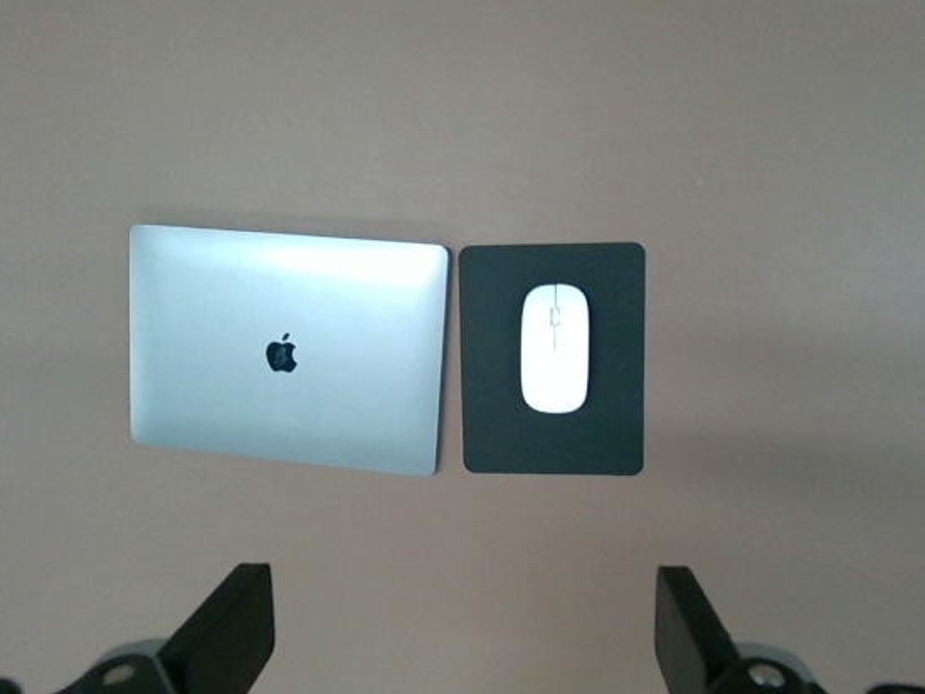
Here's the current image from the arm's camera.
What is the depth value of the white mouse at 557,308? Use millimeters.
566 millimeters
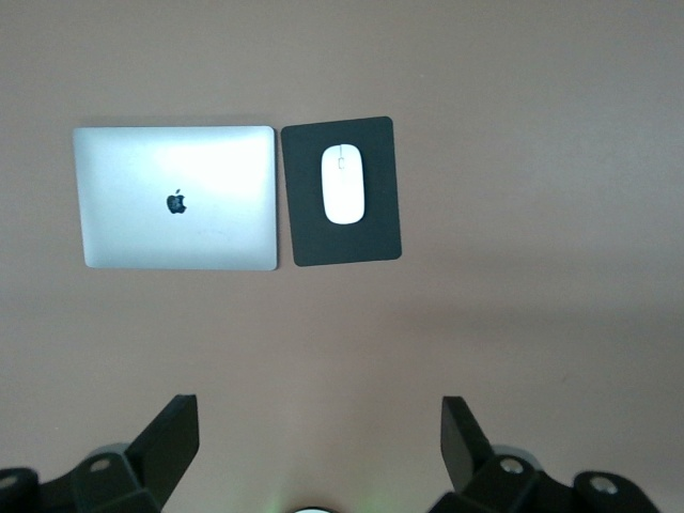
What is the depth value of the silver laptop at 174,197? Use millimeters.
622 millimeters
